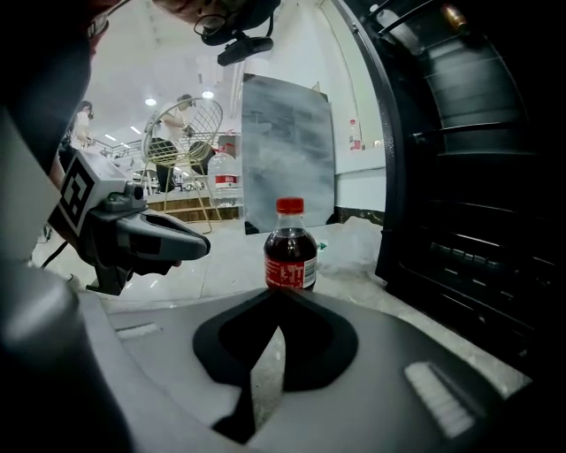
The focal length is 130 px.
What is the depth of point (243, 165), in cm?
56.1
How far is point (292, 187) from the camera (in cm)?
66.4
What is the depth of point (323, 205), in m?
0.753
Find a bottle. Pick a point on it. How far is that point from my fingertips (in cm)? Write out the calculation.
Where the fingertips would meet: pixel (272, 284), depth ≈ 10.7 cm
Bottle: pixel (290, 250), depth ≈ 13.0 cm
Ahead = object depth − fingertip depth = 13.0 − 10.7 = 2.3 cm
Right of the fingertips ≈ 1.6 cm
Down from the fingertips ≈ -2.4 cm
Straight-line distance = √(ahead² + right² + down²) = √(2.3² + 1.6² + (-2.4)²) = 3.7 cm
